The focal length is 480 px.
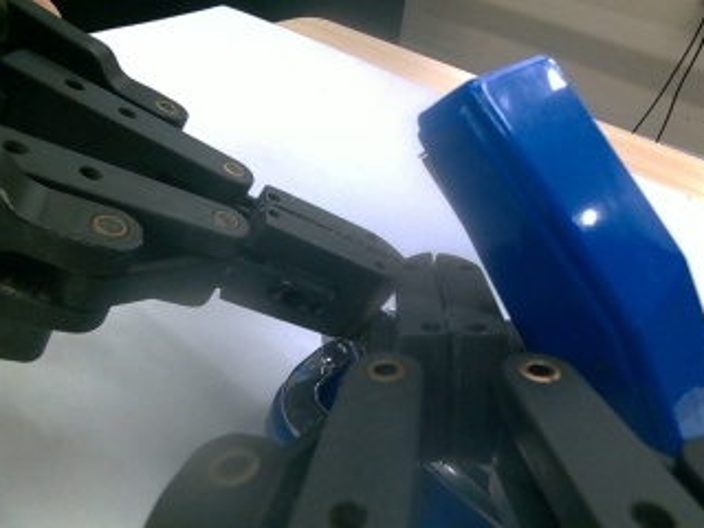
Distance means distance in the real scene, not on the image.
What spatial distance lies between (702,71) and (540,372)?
1.324m

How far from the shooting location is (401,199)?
0.731ft

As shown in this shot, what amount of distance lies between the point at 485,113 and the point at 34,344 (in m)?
0.092

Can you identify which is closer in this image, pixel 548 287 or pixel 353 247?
pixel 548 287

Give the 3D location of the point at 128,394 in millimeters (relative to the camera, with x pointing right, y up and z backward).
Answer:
(-66, -39, -147)

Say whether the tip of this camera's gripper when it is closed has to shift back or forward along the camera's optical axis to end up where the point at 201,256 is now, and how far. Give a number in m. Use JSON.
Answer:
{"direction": "back", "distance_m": 0.018}

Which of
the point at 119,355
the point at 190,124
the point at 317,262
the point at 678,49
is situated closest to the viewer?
the point at 317,262

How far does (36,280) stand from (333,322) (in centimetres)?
5.8

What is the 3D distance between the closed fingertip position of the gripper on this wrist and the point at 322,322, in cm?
2.6

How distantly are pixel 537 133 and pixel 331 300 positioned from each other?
6.0cm

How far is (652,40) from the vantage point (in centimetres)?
104.3

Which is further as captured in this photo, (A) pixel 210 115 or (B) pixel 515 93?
(A) pixel 210 115

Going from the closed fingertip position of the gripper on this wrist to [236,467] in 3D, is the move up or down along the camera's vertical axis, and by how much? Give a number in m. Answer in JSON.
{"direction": "down", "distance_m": 0.016}

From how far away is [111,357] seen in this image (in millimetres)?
157

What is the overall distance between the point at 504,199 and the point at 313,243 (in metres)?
0.047

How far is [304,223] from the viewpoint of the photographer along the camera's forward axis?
106mm

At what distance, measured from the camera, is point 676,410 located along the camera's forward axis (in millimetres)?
65

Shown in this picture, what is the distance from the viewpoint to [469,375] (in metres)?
0.070

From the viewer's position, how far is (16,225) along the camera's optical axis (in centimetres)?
7.0

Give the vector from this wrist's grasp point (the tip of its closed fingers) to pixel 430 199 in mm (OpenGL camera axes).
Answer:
(18, 37, -112)

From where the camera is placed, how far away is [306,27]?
0.459 m

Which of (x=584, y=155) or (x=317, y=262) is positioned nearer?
(x=584, y=155)

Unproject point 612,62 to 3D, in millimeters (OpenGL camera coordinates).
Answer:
(640, 495, -1116)

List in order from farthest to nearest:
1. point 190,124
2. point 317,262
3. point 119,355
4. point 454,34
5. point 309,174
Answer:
point 454,34, point 190,124, point 309,174, point 119,355, point 317,262

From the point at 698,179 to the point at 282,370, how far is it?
291 mm

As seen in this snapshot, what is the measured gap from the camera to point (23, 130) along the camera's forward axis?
3.94 inches

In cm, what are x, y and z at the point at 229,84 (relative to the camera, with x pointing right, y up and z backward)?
(-7.6, 11.3, -30.9)
